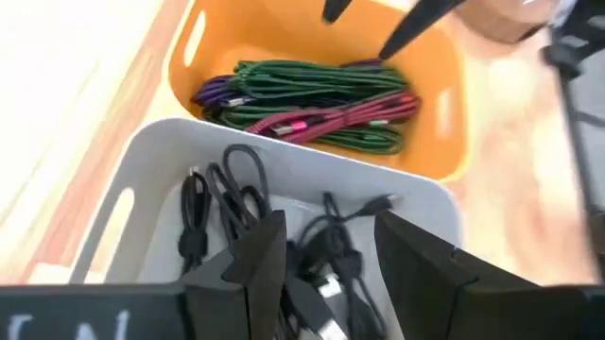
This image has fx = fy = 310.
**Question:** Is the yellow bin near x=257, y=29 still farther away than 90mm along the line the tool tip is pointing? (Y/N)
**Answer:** Y

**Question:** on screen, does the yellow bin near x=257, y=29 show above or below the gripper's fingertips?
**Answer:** above

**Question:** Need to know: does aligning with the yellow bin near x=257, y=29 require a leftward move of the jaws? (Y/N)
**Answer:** Y

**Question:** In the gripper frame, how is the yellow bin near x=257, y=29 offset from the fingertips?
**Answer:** left: 53mm, then up: 83mm, then forward: 203mm

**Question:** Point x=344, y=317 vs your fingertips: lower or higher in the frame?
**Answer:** lower

